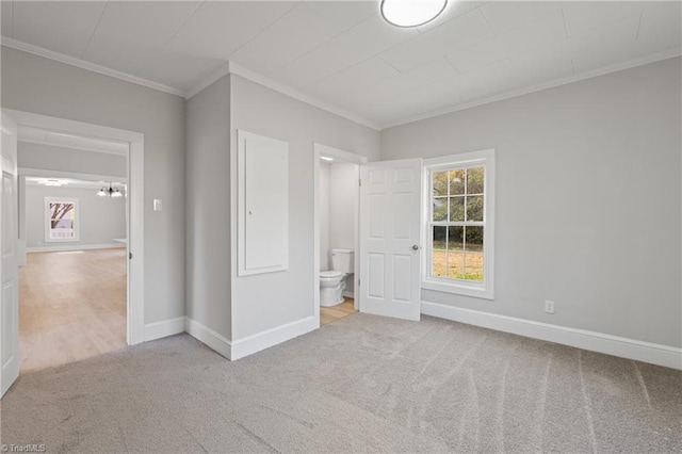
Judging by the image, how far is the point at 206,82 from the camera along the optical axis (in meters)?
3.03

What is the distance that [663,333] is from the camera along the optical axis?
8.68ft

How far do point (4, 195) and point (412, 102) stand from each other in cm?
375

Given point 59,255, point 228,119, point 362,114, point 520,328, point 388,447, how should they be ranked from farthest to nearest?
point 59,255, point 362,114, point 520,328, point 228,119, point 388,447

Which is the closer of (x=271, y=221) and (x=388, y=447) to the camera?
(x=388, y=447)

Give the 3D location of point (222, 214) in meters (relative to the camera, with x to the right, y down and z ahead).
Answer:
(-1.11, -0.11, 2.91)

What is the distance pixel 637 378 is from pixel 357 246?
302 centimetres

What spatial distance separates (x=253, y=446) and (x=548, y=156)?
11.6ft

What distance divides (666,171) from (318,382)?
3.35m

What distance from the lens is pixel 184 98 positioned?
3.39m

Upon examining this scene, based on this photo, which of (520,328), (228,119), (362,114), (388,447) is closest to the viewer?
(388,447)

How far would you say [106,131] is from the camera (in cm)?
287

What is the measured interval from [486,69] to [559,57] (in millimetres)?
568

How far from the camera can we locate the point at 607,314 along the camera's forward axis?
9.49 feet

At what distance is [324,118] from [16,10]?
2559 millimetres

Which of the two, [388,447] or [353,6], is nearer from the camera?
[388,447]

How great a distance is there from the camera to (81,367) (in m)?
2.61

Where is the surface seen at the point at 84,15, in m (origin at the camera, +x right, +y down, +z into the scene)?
(-1.74, -1.44, 2.12)

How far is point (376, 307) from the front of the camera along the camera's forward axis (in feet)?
13.6

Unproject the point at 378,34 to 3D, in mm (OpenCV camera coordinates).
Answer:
(282, -1435, 2332)

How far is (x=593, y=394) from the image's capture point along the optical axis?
221cm

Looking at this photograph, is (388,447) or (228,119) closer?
(388,447)

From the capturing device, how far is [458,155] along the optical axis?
149 inches
